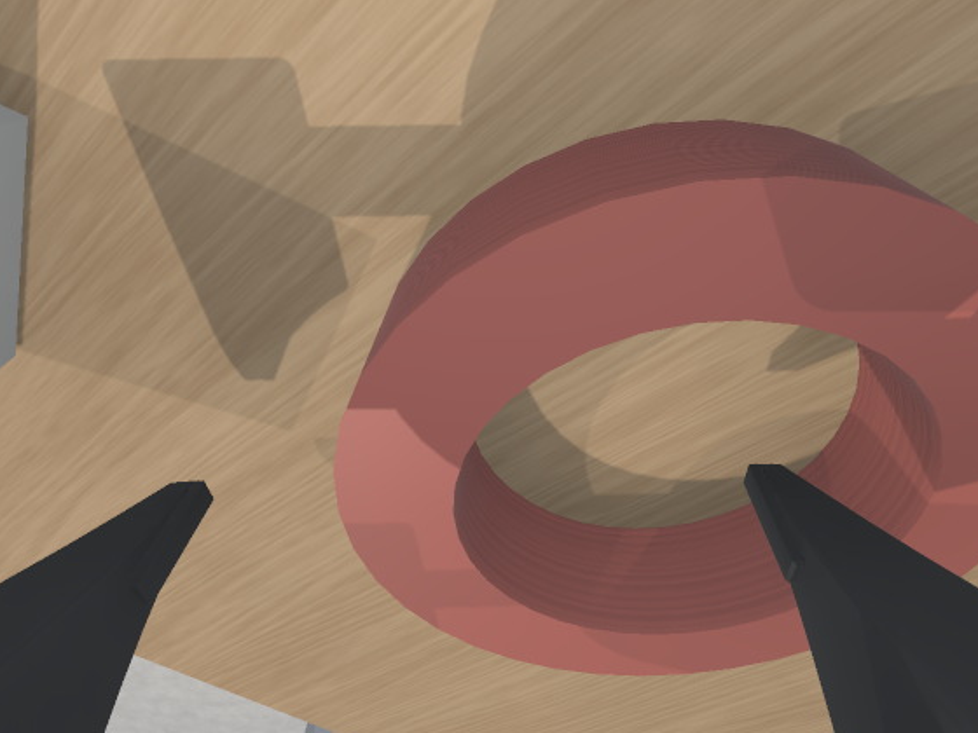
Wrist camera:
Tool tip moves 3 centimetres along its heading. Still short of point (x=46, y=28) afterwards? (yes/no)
no
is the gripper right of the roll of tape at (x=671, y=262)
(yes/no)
no
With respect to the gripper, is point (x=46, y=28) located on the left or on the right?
left
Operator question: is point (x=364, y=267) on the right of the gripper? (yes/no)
no
